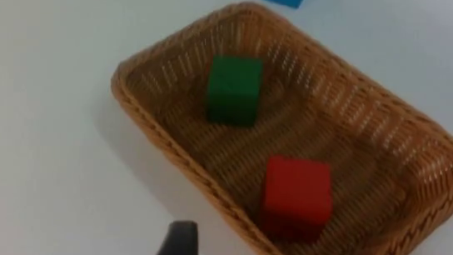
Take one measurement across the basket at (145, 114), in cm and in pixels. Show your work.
Physical span ≈ 29.3 cm
Opposite edges: (191, 24), (408, 253)
Span in the image = √((408 − 191)² + (253 − 24)²) = 315 px
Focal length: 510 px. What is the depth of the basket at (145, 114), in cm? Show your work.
Distance = focal length × physical span ÷ span in the image = 510 × 29.3 ÷ 315 = 47.4 cm
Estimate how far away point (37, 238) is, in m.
0.453
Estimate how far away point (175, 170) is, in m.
0.493
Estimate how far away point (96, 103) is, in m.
0.551
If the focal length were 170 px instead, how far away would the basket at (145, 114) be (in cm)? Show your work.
Distance = focal length × physical span ÷ span in the image = 170 × 29.3 ÷ 315 = 15.8 cm
